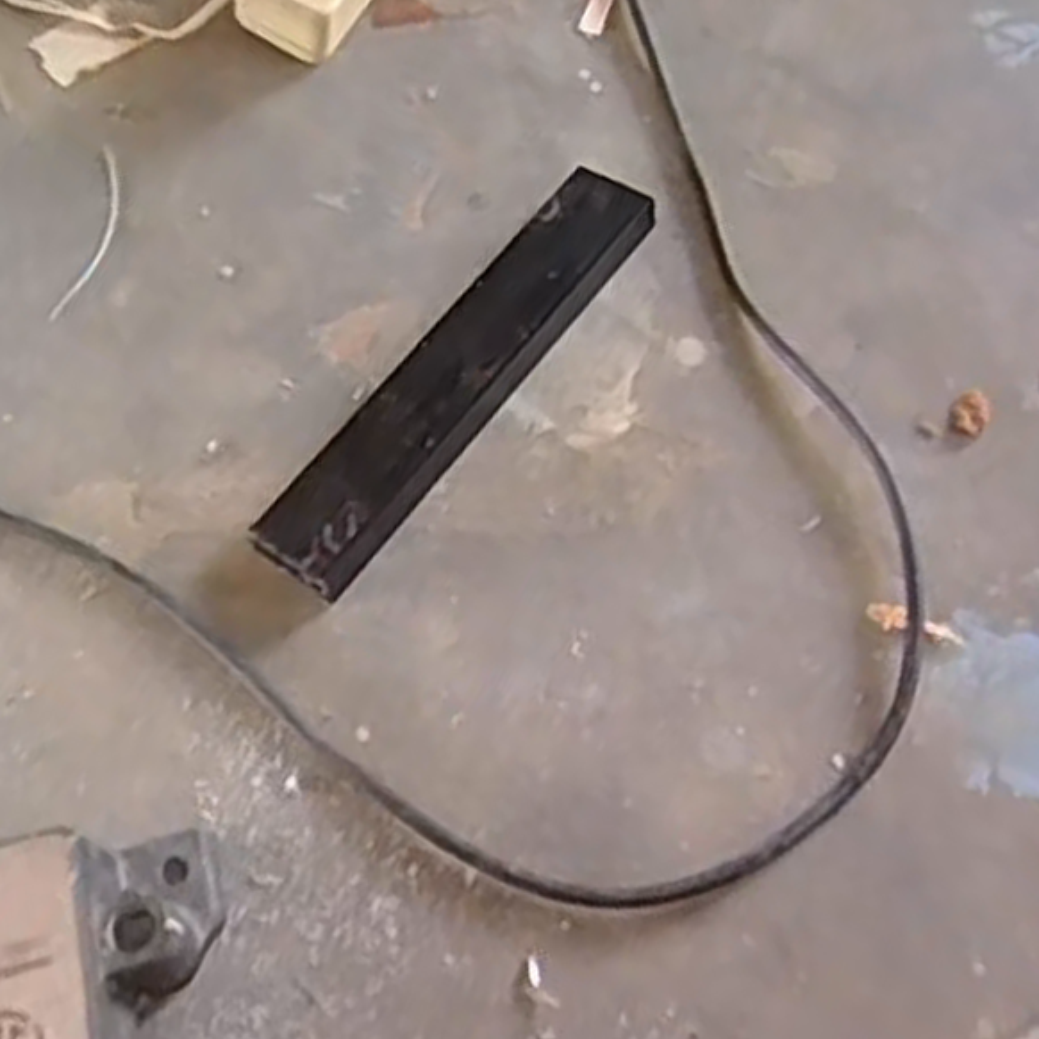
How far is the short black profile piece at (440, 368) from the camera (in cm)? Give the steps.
Edge pixels: (623, 182), (285, 572)
True size: about 24.2 cm
Size in pixels = sqrt((623 - 285)^2 + (572 - 182)^2) = 516 px
Focal length: about 1400 px
Depth = focal length * true size / size in pixels = 1400 * 24.2 / 516 = 65.7 cm
